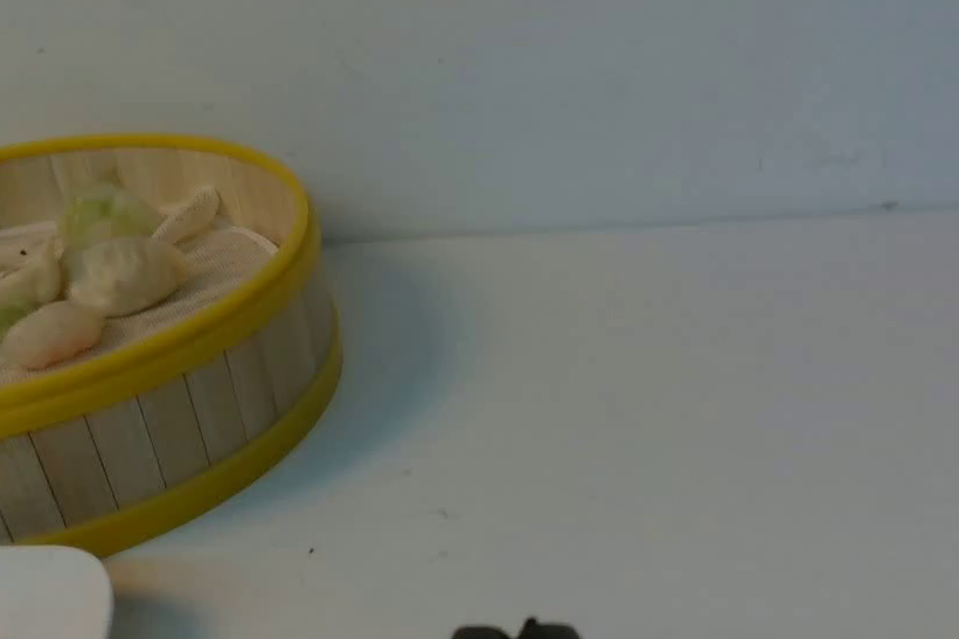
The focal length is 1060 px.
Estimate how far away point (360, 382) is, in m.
0.467
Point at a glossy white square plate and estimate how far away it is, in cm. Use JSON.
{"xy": [18, 602], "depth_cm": 34.6}
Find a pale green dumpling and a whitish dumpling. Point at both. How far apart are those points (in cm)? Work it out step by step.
Pale green dumpling: pixel (106, 214), depth ≈ 52.7 cm
Whitish dumpling: pixel (126, 272), depth ≈ 46.9 cm
Difference across the image ≈ 4.7 cm
Depth difference = 52.7 − 46.9 = 5.8 cm
Total distance = √(difference across the image² + depth difference²) = √(4.7² + 5.8²) = 7.5 cm
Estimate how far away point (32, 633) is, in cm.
33.9
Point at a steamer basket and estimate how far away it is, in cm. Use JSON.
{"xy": [80, 456], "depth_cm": 36.2}
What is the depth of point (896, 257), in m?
0.517
